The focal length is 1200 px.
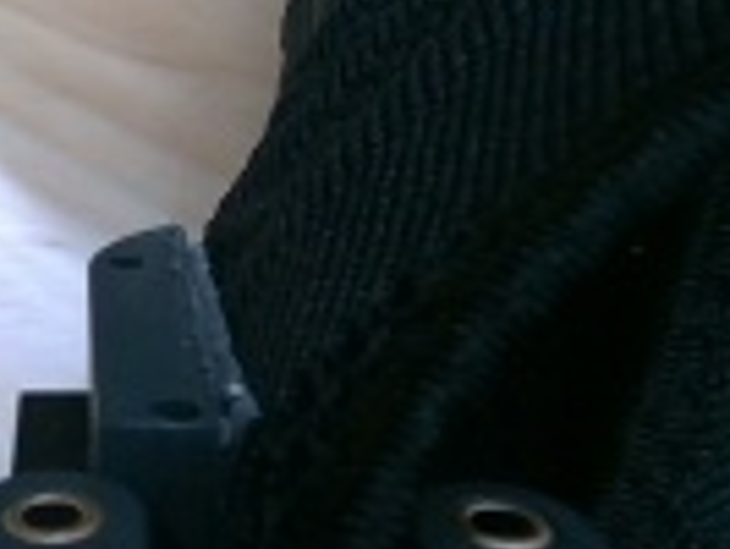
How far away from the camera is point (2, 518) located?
7.3cm

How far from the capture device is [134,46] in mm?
226

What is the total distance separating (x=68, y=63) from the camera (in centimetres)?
21.9

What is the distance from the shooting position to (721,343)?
0.358 feet

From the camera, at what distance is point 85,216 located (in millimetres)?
207

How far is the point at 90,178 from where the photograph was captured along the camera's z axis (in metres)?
0.21

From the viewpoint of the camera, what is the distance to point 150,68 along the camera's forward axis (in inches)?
8.86

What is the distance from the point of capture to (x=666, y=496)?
107mm
